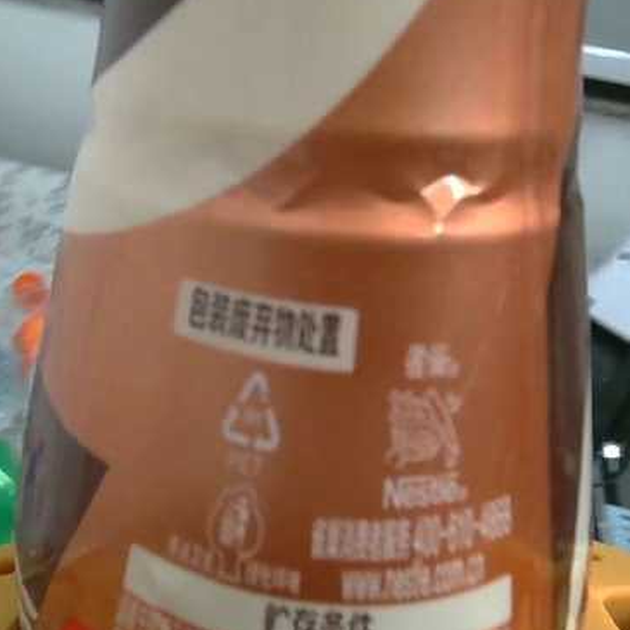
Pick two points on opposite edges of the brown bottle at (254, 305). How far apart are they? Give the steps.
Real size ≈ 4.9 cm
Endpoints: (53, 300), (583, 315)
Apparent size = √((583 - 53)² + (315 - 300)²) = 530 px
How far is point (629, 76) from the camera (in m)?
0.67
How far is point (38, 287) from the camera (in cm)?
57.0
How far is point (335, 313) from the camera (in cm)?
5.2
